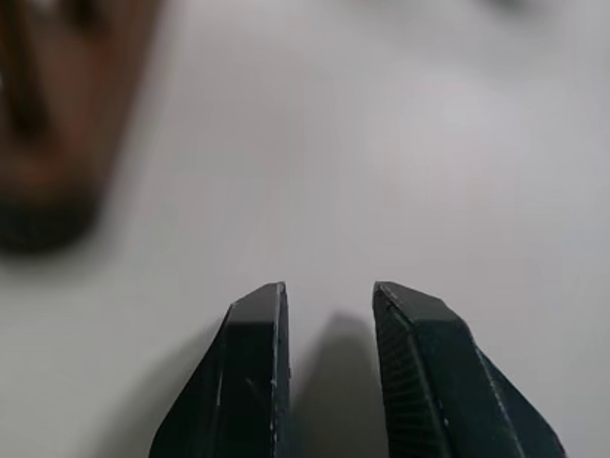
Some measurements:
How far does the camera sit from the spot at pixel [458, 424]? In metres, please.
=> 0.065
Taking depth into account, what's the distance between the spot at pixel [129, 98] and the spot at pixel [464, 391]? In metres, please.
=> 0.098
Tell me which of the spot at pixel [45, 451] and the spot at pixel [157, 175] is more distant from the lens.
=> spot at pixel [157, 175]
